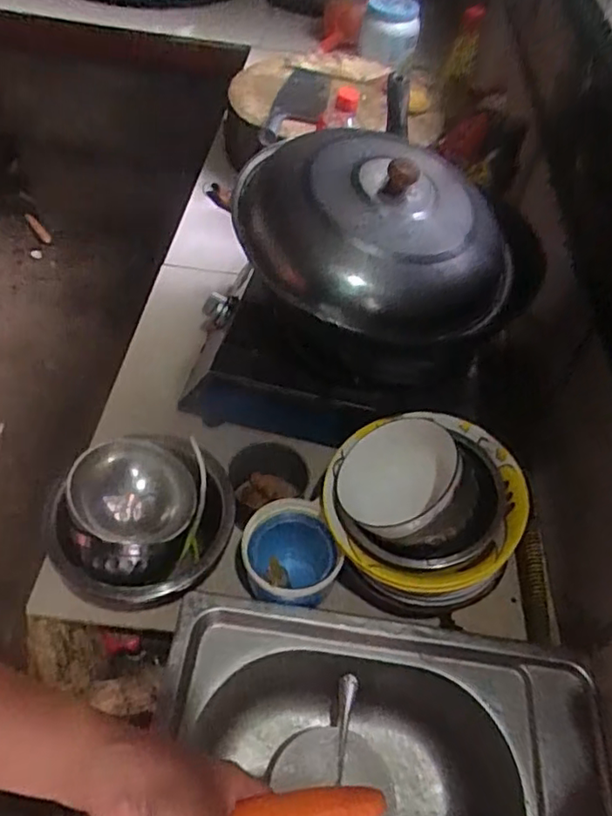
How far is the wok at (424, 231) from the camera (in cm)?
68.1
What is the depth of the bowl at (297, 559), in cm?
65.8
